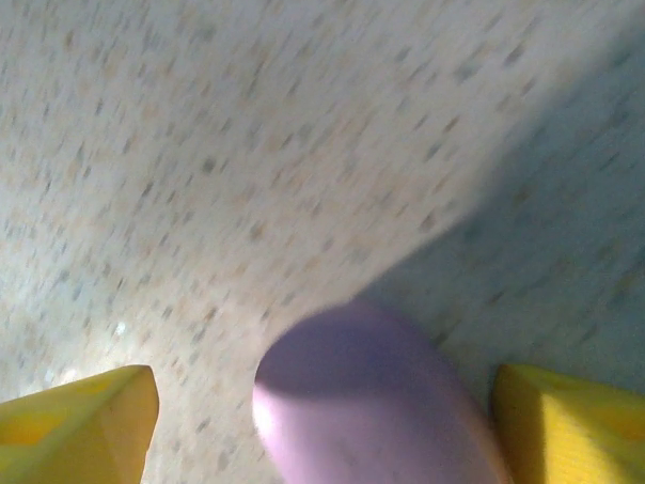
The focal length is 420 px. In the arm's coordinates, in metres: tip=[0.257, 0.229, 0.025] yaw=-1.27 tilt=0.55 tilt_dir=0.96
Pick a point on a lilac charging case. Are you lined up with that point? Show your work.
Lilac charging case: pixel (370, 397)
Where the gripper would land: (323, 387)
Gap right in the image ≈ 0.014 m
Gap up in the image ≈ 0.004 m
Image right, in the arm's axes = (cos(yaw), sin(yaw)) = (cos(-1.27), sin(-1.27)) = (0.296, -0.955)
Image up, in the arm's axes = (-sin(yaw), cos(yaw)) = (0.955, 0.296)
Move = gap right × image right + gap up × image up = 0.014 × (0.296, -0.955) + 0.004 × (0.955, 0.296) = (0.008, -0.012) m
Goal = tip + move = (0.257, 0.229) + (0.008, -0.012) = (0.265, 0.217) m
Length of the move = √(0.008² + (-0.012)²) = 0.014 m
Lined up (within 0.02 m)? 0.014 < 0.02, so yes
